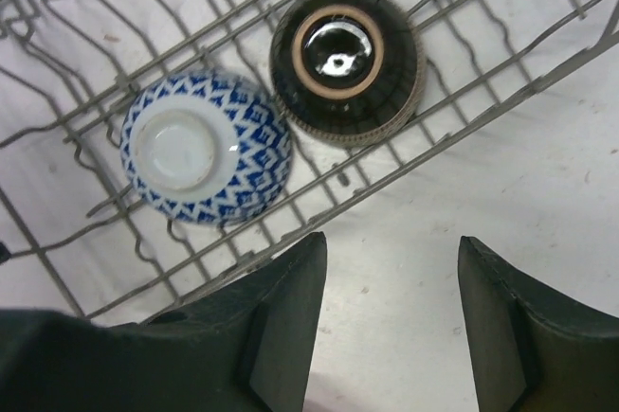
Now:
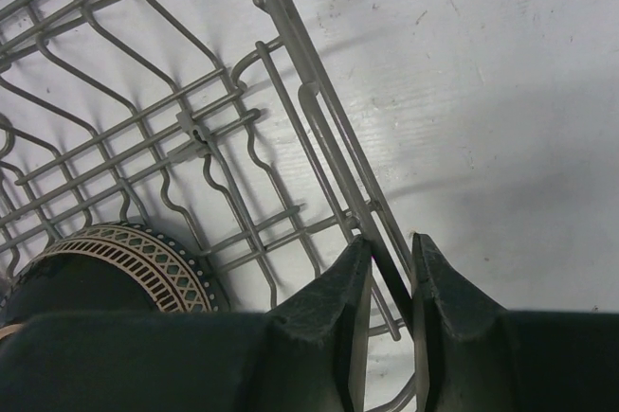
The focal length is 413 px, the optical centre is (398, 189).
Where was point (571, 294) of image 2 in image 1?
out of view
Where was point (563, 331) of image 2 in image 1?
on the gripper
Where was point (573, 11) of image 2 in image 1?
out of view
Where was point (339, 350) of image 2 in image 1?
on the gripper
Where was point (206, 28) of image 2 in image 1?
out of view
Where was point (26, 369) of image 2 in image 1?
on the gripper
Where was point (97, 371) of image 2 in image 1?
on the gripper
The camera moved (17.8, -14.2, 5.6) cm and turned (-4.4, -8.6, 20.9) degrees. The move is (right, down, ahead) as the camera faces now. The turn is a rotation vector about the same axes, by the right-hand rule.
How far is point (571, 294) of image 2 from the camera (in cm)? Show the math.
In image 1: out of view, so can't triangulate
Depth by eye ~ 22.1 cm
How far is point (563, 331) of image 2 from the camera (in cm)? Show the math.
In image 1: it moves with the camera, so can't triangulate
Depth by eye ~ 3.2 cm
